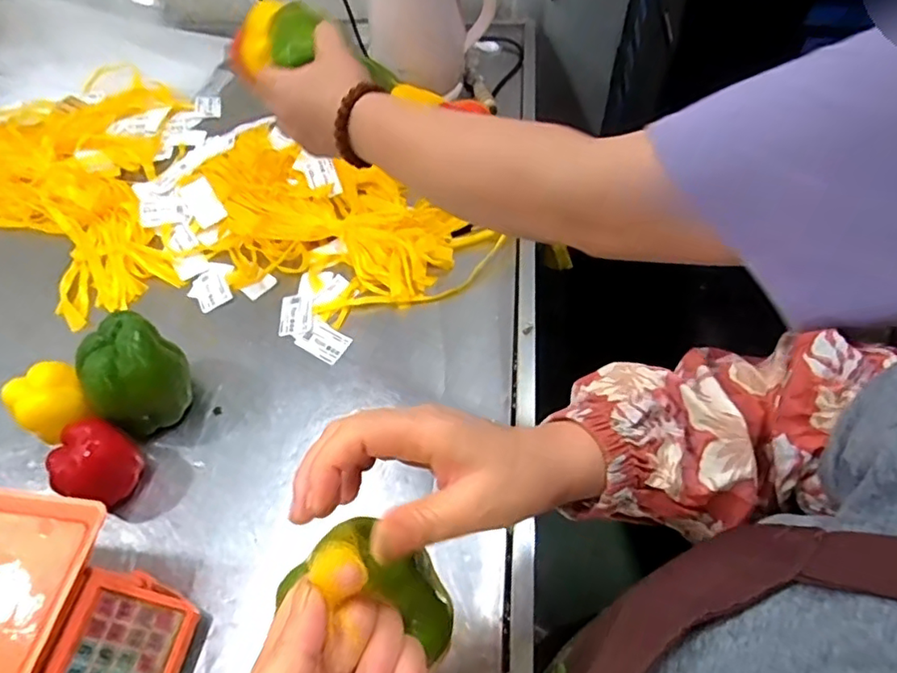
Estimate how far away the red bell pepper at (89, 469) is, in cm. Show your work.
Endpoints: (52, 449), (132, 494)
Real size ≈ 9.3 cm
Apparent size = √((132 − 52)² + (494 − 449)²) = 92 px
Focal length ≈ 580 px
Distance = focal length × real size ÷ apparent size = 580 × 9.3 ÷ 92 = 58.6 cm
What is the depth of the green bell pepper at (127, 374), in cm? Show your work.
Endpoints: (84, 336), (182, 419)
Real size ≈ 13.7 cm
Apparent size = √((182 − 84)² + (419 − 336)²) = 128 px
Distance = focal length × real size ÷ apparent size = 580 × 13.7 ÷ 128 = 62.1 cm
